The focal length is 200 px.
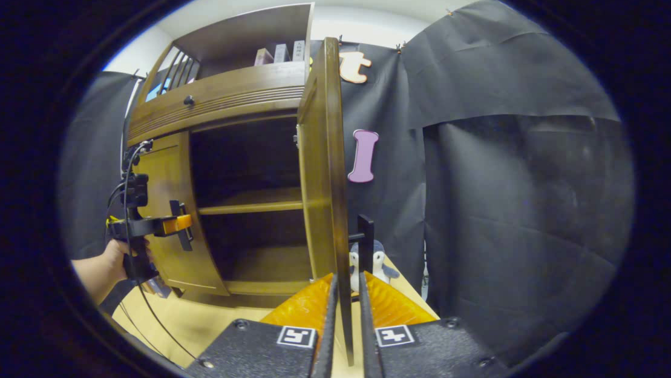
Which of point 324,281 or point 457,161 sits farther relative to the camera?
point 457,161

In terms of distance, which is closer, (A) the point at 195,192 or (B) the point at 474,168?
(A) the point at 195,192

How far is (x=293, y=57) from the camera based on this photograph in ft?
1.949

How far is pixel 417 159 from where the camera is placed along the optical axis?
105.8 centimetres

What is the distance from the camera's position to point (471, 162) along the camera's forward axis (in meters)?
0.613

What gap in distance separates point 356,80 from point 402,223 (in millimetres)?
1025

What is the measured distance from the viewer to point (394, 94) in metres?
1.028

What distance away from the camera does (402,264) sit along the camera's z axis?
1.151 meters

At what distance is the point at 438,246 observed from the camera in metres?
0.912

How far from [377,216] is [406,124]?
65.5cm

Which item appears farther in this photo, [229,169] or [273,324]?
[229,169]

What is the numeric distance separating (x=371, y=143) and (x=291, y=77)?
2.473 ft

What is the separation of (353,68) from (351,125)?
17.78 inches

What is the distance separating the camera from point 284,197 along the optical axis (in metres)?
0.496

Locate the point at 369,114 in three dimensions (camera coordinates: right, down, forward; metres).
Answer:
(0.193, -0.490, 1.029)

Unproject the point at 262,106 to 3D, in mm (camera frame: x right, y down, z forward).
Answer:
(-153, -197, 353)

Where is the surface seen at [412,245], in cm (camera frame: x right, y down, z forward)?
(48.5, 39.8, 111.0)

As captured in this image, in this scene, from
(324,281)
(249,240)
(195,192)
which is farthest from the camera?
(249,240)

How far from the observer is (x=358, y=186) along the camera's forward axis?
3.593 feet

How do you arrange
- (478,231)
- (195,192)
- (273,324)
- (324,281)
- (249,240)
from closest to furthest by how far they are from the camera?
(273,324) → (324,281) → (195,192) → (478,231) → (249,240)

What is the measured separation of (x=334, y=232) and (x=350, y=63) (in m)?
1.268

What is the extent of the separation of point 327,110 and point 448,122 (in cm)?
80.6

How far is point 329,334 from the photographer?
0.202 ft
